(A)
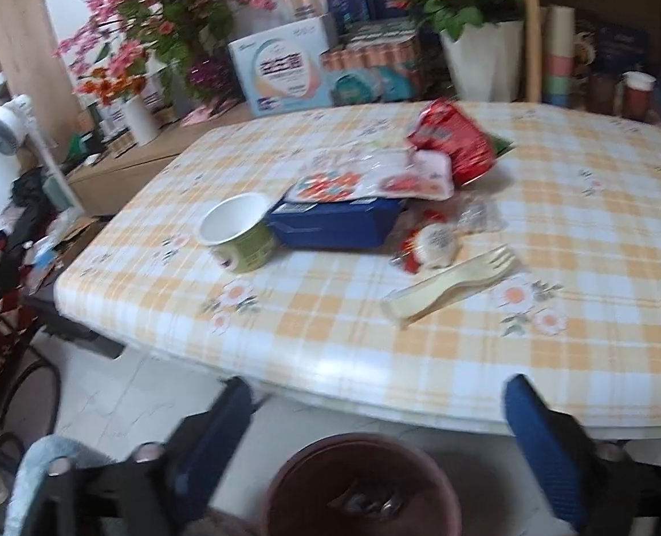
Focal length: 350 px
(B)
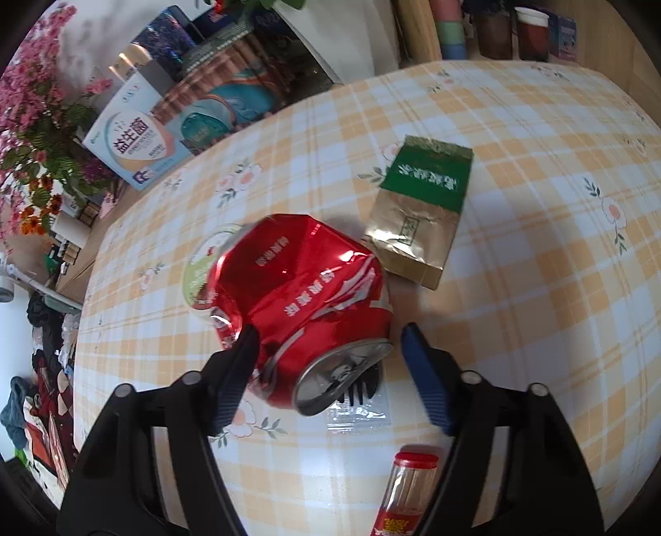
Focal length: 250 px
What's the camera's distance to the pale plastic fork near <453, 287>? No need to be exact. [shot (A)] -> 278 millimeters.
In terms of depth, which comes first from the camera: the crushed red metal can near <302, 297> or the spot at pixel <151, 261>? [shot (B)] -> The crushed red metal can near <302, 297>.
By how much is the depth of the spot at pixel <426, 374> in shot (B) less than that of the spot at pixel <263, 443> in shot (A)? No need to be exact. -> 653 millimeters.
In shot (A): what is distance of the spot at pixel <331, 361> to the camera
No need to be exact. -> 276 millimeters.
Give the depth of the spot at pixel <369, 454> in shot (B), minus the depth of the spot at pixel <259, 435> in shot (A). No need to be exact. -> -643 millimeters.
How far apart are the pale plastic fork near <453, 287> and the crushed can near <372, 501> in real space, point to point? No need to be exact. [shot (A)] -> 477 millimeters.
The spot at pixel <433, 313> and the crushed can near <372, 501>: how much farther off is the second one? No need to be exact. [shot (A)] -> 251 millimeters.
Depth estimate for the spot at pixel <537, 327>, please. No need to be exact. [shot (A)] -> 240 millimeters.
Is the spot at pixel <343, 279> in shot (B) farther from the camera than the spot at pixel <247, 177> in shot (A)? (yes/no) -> No.
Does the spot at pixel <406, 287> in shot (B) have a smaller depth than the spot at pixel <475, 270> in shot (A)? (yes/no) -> Yes.
